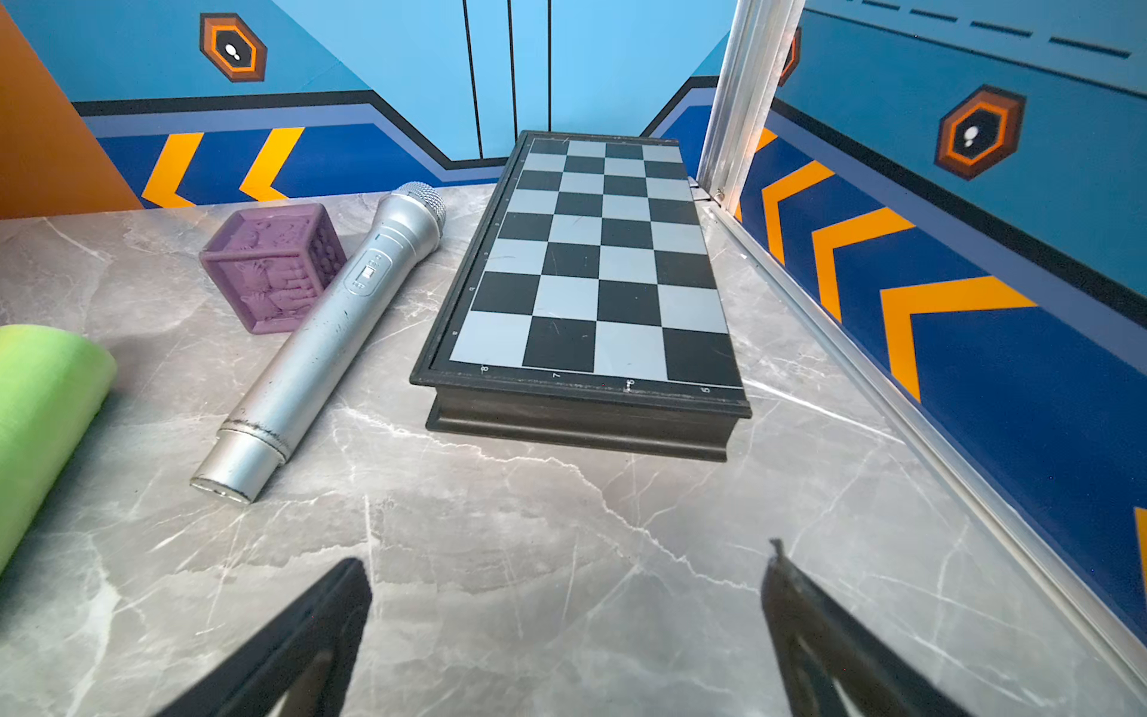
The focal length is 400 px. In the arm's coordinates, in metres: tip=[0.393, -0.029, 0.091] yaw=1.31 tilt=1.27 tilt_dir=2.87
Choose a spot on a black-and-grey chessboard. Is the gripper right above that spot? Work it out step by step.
Black-and-grey chessboard: at (595, 261)
Going straight down, the gripper lands at: (561, 659)
Gap right in the picture ≈ 0.020 m
Gap up in the picture ≈ 0.188 m
Picture right, in the arm's axes = (cos(yaw), sin(yaw)) = (cos(1.31), sin(1.31)) = (0.258, 0.966)
Picture up, in the arm's axes = (-sin(yaw), cos(yaw)) = (-0.966, 0.258)
Move = gap right · picture right + gap up · picture up = 0.020 · (0.258, 0.966) + 0.188 · (-0.966, 0.258) = (-0.176, 0.068) m
Goal = tip + move = (0.393, -0.029) + (-0.176, 0.068) = (0.217, 0.039) m
Length of the move = √((-0.176)² + 0.068²) = 0.189 m
Lined up (within 0.02 m)? 0.189 ≥ 0.02, so no
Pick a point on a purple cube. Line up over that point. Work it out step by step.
Purple cube: at (273, 273)
Going straight down, the gripper lands at: (561, 659)
Gap right in the picture ≈ -0.171 m
Gap up in the picture ≈ 0.165 m
Picture right, in the arm's axes = (cos(yaw), sin(yaw)) = (cos(1.31), sin(1.31)) = (0.258, 0.966)
Picture up, in the arm's axes = (-sin(yaw), cos(yaw)) = (-0.966, 0.258)
Move = gap right · picture right + gap up · picture up = -0.171 · (0.258, 0.966) + 0.165 · (-0.966, 0.258) = (-0.204, -0.123) m
Goal = tip + move = (0.393, -0.029) + (-0.204, -0.123) = (0.189, -0.152) m
Length of the move = √((-0.204)² + (-0.123)²) = 0.238 m
Lined up before moving (within 0.02 m)? 0.238 ≥ 0.02, so no
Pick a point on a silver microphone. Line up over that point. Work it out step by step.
Silver microphone: at (330, 336)
Going straight down, the gripper lands at: (561, 659)
Gap right in the picture ≈ -0.129 m
Gap up in the picture ≈ 0.130 m
Picture right, in the arm's axes = (cos(yaw), sin(yaw)) = (cos(1.31), sin(1.31)) = (0.258, 0.966)
Picture up, in the arm's axes = (-sin(yaw), cos(yaw)) = (-0.966, 0.258)
Move = gap right · picture right + gap up · picture up = -0.129 · (0.258, 0.966) + 0.130 · (-0.966, 0.258) = (-0.159, -0.091) m
Goal = tip + move = (0.393, -0.029) + (-0.159, -0.091) = (0.234, -0.120) m
Length of the move = √((-0.159)² + (-0.091)²) = 0.183 m
Lined up before moving (within 0.02 m)? 0.183 ≥ 0.02, so no
